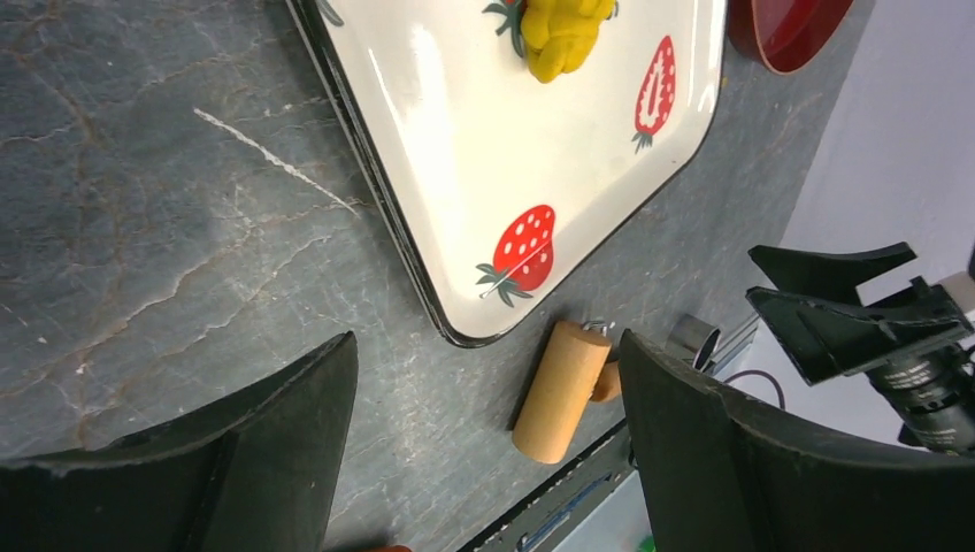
[INFO] the tan wooden roller located at (577,351) width (millimeters): 39
[INFO] the strawberry-print tray depth from viewpoint (millimeters): 249
[INFO] the tan wooden roller located at (577,351) real-world length (millimeters): 97
[INFO] the tan wooden roller located at (577,351) depth (millimeters): 326
